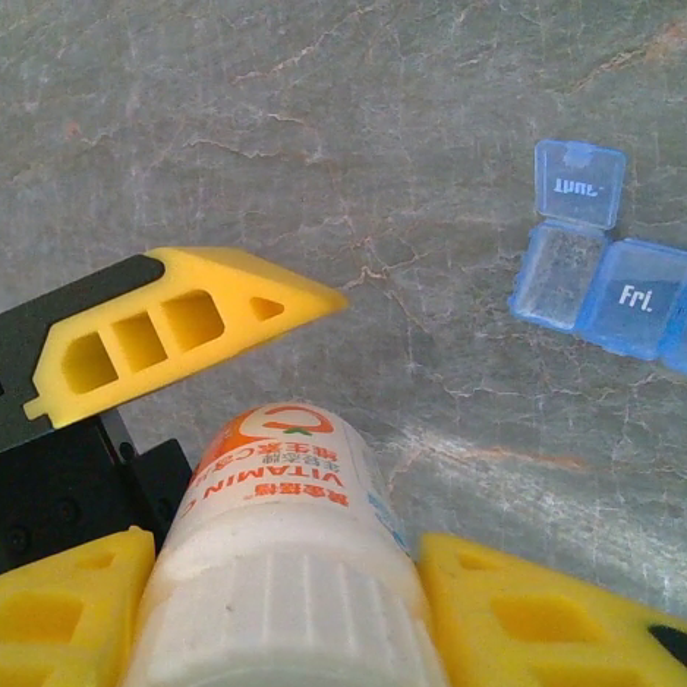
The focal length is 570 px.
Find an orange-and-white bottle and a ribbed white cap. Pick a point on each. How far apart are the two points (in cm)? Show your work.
Orange-and-white bottle: pixel (284, 593), depth ≈ 6.7 cm
Ribbed white cap: pixel (303, 629), depth ≈ 6.2 cm
Difference in the image plane ≈ 0.3 cm
Depth difference = 6.7 − 6.2 = 0.5 cm
Total distance = √(difference in the image plane² + depth difference²) = √(0.3² + 0.5²) = 0.6 cm
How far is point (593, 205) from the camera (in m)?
0.199
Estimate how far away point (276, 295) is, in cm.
11.2
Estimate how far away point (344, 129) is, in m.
0.288
